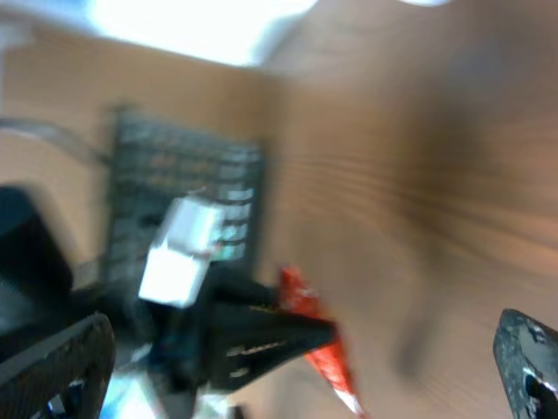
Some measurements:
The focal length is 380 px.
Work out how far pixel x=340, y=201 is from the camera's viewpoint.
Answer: 40.1 cm
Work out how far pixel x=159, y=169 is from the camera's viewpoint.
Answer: 61.5 cm
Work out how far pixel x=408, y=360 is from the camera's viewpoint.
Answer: 27.6 cm
